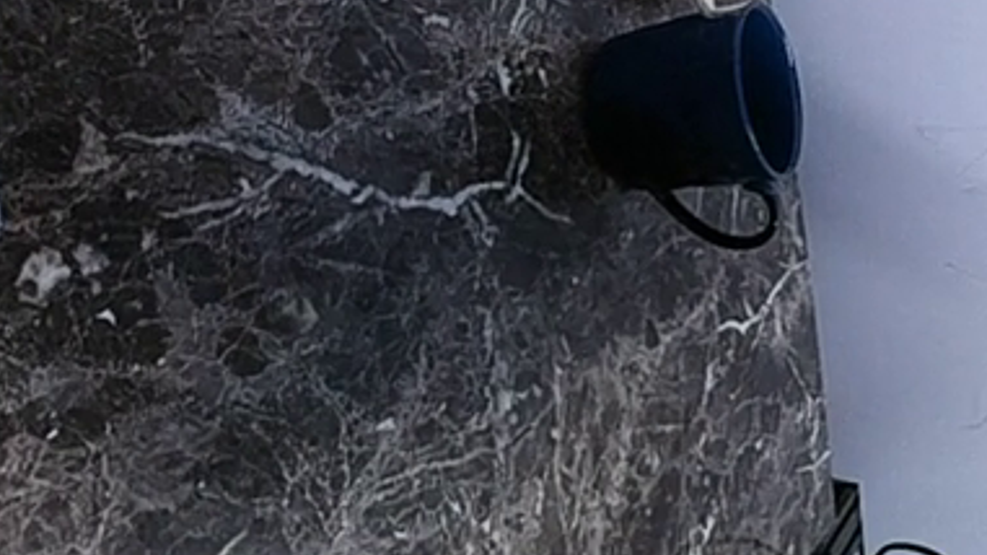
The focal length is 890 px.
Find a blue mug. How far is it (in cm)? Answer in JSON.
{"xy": [695, 97], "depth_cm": 40.5}
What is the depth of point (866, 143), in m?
0.760
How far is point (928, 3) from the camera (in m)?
0.723
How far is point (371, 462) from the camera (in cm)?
29.2
